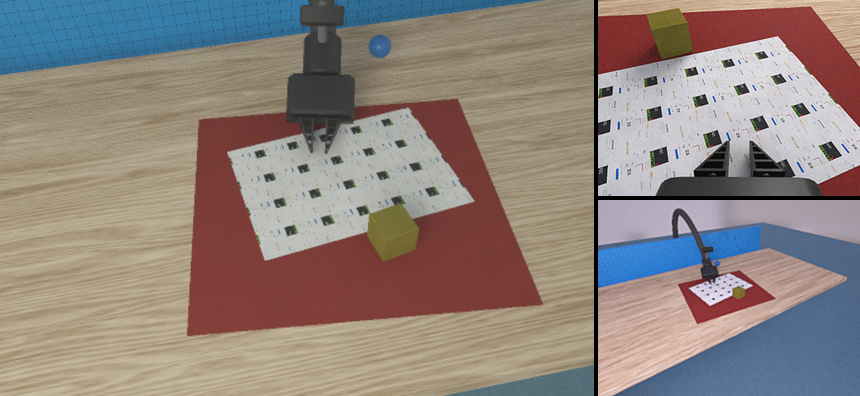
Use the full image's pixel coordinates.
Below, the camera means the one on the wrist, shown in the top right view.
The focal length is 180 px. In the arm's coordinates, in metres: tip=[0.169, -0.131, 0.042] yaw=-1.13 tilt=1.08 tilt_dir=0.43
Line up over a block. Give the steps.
Block: at (670, 33)
Spot straight below the gripper: (739, 147)
Gap right in the picture ≈ -0.090 m
Gap up in the picture ≈ 0.138 m
Picture right, in the arm's axes = (cos(yaw), sin(yaw)) = (cos(-1.13), sin(-1.13)) = (0.427, -0.904)
Picture up, in the arm's axes = (-sin(yaw), cos(yaw)) = (0.904, 0.427)
Move = gap right · picture right + gap up · picture up = -0.090 · (0.427, -0.904) + 0.138 · (0.904, 0.427) = (0.086, 0.140) m
Target = tip + move = (0.169, -0.131) + (0.086, 0.140) = (0.255, 0.009) m
Distance to move = √(0.086² + 0.140²) = 0.164 m
Lined up to begin with (within 0.02 m)? 0.164 ≥ 0.02, so no
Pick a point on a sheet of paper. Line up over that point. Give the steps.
Sheet of paper: at (717, 108)
Spot straight below the gripper: (739, 147)
Gap right in the picture ≈ -0.026 m
Gap up in the picture ≈ 0.046 m
Picture right, in the arm's axes = (cos(yaw), sin(yaw)) = (cos(-1.13), sin(-1.13)) = (0.427, -0.904)
Picture up, in the arm's axes = (-sin(yaw), cos(yaw)) = (0.904, 0.427)
Move = gap right · picture right + gap up · picture up = -0.026 · (0.427, -0.904) + 0.046 · (0.904, 0.427) = (0.030, 0.043) m
Target = tip + move = (0.169, -0.131) + (0.030, 0.043) = (0.199, -0.088) m
Distance to move = √(0.030² + 0.043²) = 0.052 m
Lined up to begin with (within 0.02 m)? 0.052 ≥ 0.02, so no
